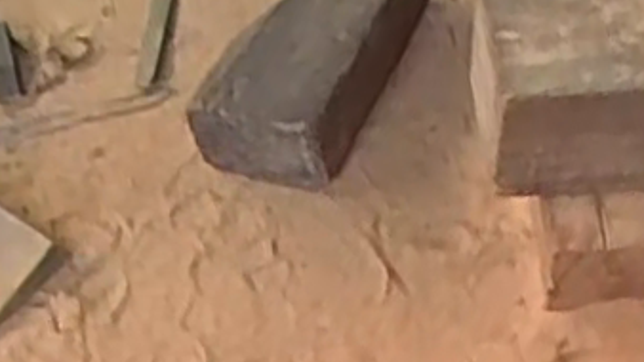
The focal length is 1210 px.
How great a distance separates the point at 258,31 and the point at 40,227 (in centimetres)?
38.2

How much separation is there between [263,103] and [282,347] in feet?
0.968

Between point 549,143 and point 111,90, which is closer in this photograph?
point 549,143

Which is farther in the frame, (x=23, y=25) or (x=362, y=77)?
(x=23, y=25)

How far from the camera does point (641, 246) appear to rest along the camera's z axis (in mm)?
1363

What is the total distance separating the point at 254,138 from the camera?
1.472 m

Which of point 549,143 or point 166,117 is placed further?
point 166,117

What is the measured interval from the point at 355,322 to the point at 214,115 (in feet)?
1.017

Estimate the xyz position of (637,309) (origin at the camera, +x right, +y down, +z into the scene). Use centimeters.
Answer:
(37.1, 15.2, 144.2)

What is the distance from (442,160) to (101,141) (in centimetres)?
46.4

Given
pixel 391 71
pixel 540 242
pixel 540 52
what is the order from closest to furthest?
pixel 540 52 < pixel 540 242 < pixel 391 71

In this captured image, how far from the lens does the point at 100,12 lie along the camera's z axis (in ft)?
5.824

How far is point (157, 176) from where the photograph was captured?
1630mm

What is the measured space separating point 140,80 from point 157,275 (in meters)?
0.325

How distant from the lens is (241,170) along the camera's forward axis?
62.91 inches

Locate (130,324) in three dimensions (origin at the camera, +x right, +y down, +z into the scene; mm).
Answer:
(-239, 180, 1500)

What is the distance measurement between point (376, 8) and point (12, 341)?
62.0 cm

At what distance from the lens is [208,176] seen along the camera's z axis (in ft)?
5.320

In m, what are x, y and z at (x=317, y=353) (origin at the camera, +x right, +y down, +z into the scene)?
(-0.006, 0.207, 1.448)

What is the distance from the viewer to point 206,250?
61.24 inches

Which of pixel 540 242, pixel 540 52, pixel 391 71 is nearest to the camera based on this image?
pixel 540 52

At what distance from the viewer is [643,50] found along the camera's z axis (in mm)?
1287

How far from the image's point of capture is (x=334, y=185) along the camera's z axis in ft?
5.181
